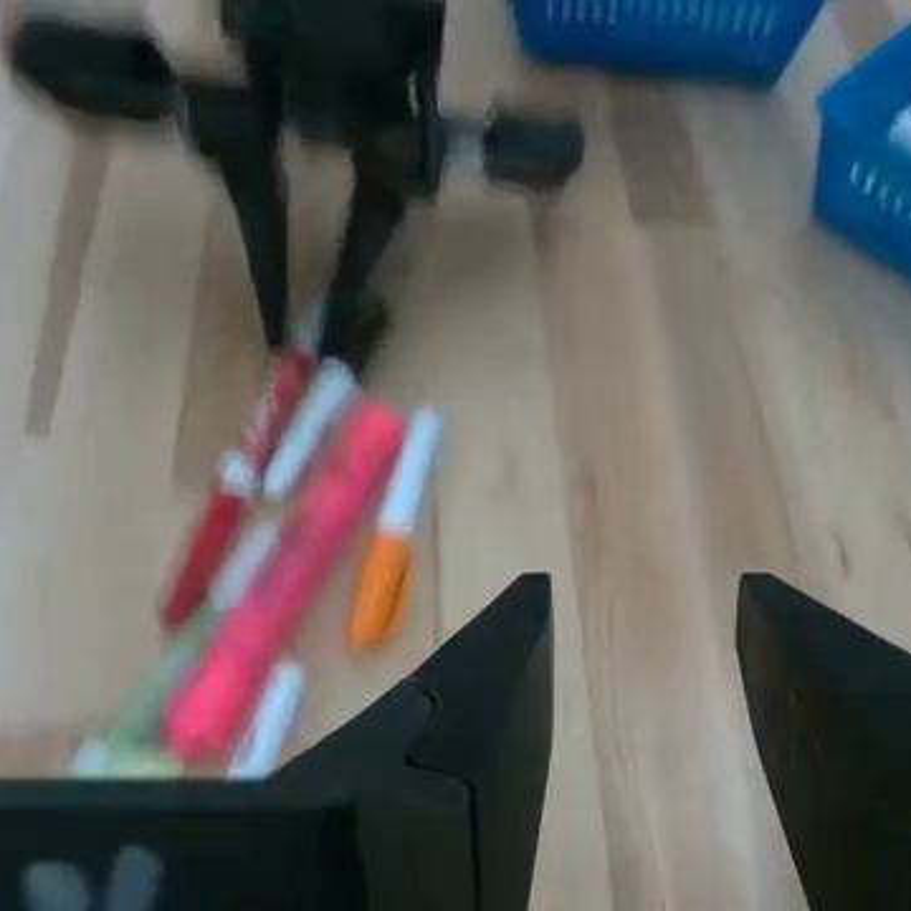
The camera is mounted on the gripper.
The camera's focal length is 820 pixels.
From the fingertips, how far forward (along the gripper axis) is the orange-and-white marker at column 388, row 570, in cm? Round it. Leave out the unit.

13

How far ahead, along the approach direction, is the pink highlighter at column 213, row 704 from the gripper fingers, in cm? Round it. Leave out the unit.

9

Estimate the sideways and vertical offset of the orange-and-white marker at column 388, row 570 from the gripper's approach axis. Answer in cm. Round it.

left: 7, down: 7

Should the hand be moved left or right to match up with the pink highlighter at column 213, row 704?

left

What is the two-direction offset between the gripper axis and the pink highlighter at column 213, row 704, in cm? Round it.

left: 11, down: 9

